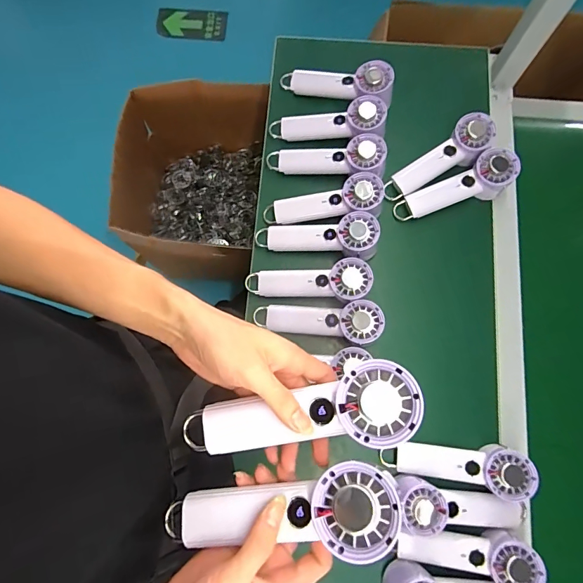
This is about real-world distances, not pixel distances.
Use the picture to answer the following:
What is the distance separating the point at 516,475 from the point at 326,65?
0.767 metres

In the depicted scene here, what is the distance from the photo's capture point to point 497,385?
683 mm

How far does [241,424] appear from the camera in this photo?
0.323 meters

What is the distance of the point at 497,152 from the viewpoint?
2.063ft

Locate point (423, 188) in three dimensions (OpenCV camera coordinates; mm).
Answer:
(223, -173, 665)

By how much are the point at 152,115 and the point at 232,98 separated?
0.262 metres

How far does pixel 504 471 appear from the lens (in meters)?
0.528

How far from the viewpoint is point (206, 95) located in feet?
3.636

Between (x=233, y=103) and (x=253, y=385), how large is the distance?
1039mm

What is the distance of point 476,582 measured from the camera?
53.3 centimetres

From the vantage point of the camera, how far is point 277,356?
0.318 meters

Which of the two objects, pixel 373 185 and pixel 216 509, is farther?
pixel 373 185

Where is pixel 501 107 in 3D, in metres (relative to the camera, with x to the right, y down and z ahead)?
(0.389, -0.342, 0.733)

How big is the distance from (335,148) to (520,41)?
0.336 m

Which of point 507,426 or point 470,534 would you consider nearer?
point 470,534

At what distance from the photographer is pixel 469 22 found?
3.709 ft

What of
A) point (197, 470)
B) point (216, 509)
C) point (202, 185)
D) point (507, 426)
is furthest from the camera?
point (202, 185)

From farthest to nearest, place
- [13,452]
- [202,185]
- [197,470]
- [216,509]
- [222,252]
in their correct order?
[202,185], [222,252], [197,470], [216,509], [13,452]

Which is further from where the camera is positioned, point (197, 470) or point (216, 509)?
point (197, 470)

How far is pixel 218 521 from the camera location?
31.9 centimetres

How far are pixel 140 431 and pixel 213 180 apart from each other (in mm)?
1202

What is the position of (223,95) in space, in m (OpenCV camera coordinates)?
(-0.192, -0.547, 1.105)

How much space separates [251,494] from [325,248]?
407 mm
